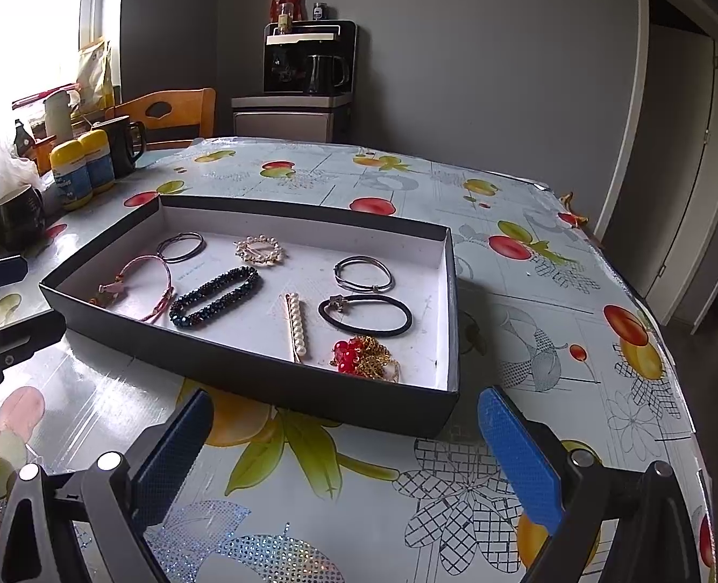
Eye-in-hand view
> Between pixel x=427, y=114 and the shallow dark box at x=250, y=372, what's closest to the camera?
the shallow dark box at x=250, y=372
> Taking depth into account, what's the distance between the pearl clip at x=298, y=332 and the fruit-patterned tablecloth at x=535, y=324?
around 18.1 cm
> Does the fruit-patterned tablecloth at x=535, y=324 lie farther from the camera than the pearl brooch at x=261, y=251?
no
> Please compare pixel x=264, y=118 and the pearl clip at x=298, y=332 and say which is nearer to the camera.
the pearl clip at x=298, y=332
> in the picture how much farther away pixel x=319, y=85 is than pixel x=84, y=257
around 91.9 cm
> closer one? pixel x=326, y=569 / pixel x=324, y=511
pixel x=326, y=569
> How far does the shallow dark box at x=250, y=372 sit from pixel x=326, y=569?
around 9.8 cm
> How far does pixel x=564, y=206 lie from the point of view of this shot?
around 50.5 cm
